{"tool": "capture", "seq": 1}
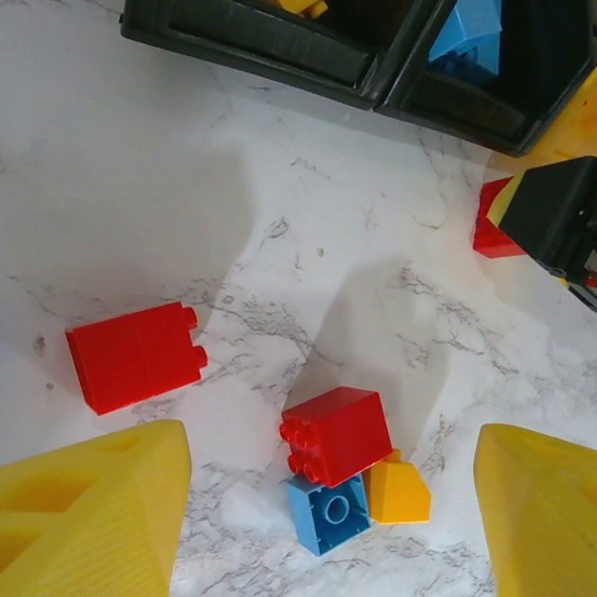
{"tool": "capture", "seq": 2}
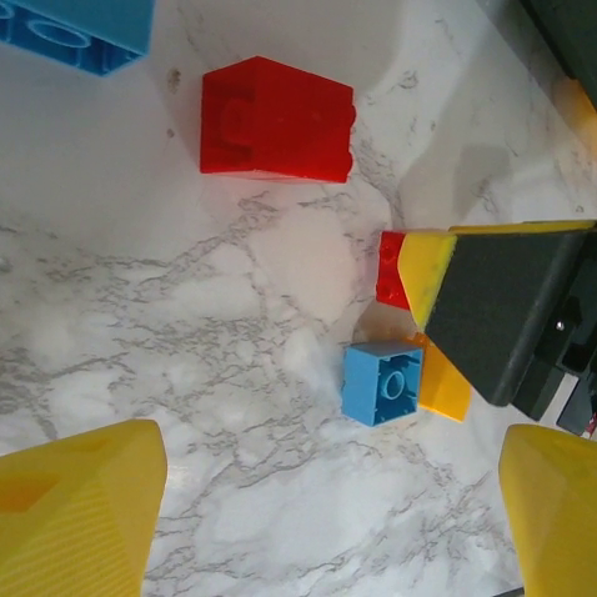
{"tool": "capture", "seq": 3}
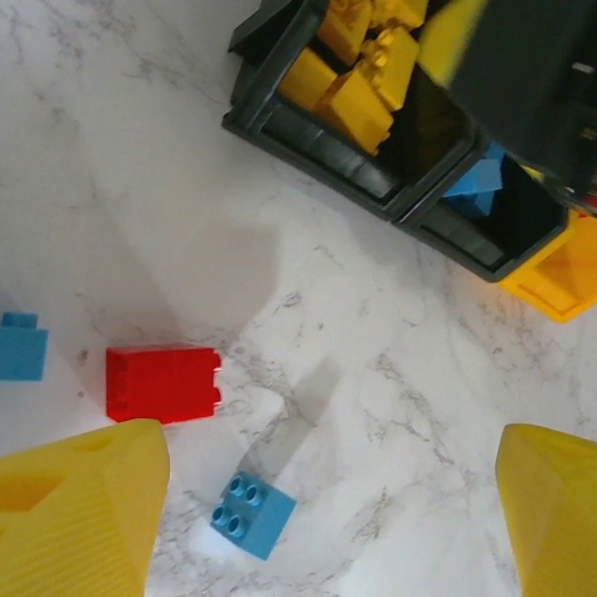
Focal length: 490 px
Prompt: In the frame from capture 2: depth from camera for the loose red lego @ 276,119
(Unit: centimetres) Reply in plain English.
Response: Maybe 14.2 cm.

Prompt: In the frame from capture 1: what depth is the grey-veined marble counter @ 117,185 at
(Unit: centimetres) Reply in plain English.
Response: I'd estimate 20.5 cm.

